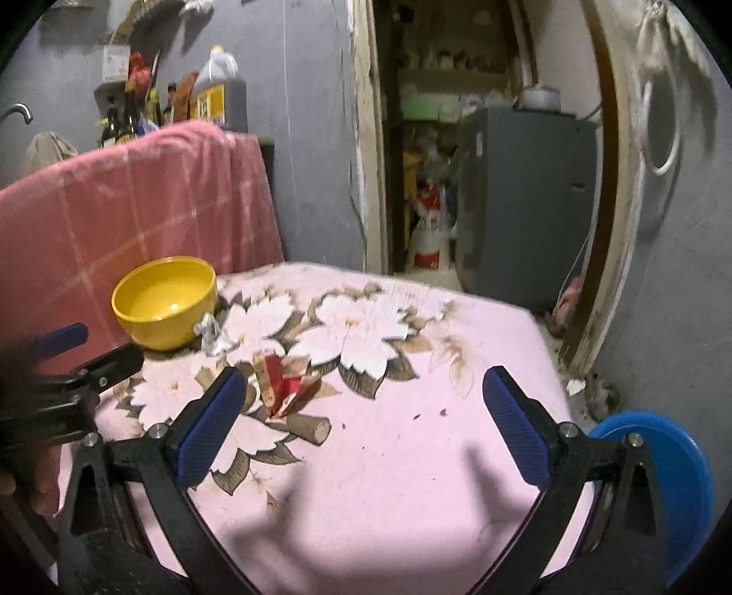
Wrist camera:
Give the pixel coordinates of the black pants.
I'd need a view that shows the black pants, and this one doesn't.
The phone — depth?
This photo doesn't show any phone.
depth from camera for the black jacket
I can't tell, because I don't see any black jacket.
What's the z-distance of pixel (422,267) from the camera?
1.595 m
Where in the image do you see a small brown roll, and how far from the camera (in m)?
(311,425), 0.175 m
How far back from the lens is pixel (198,336)?
0.283 m
